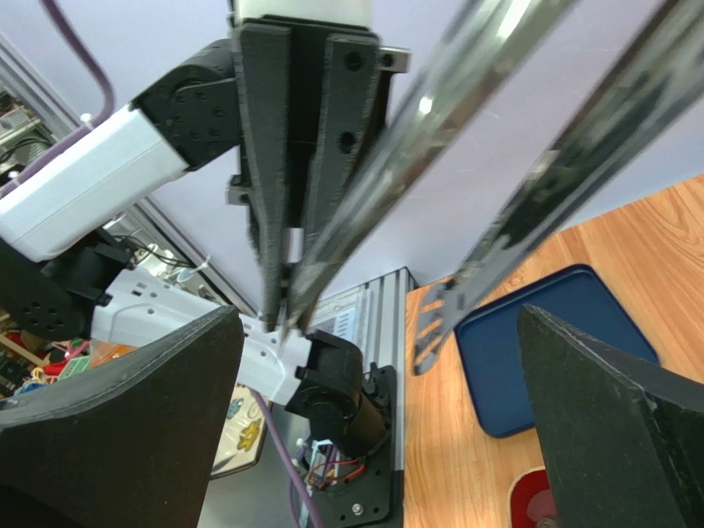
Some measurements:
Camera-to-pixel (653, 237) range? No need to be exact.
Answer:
21 inches.
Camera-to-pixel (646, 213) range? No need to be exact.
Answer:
23 inches.
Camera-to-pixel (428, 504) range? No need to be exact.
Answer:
18 inches.
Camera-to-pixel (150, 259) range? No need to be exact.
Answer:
31 inches.
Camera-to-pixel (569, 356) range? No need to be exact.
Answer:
4 inches.
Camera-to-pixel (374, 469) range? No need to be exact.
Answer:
20 inches.
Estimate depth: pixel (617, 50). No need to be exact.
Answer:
22 inches.
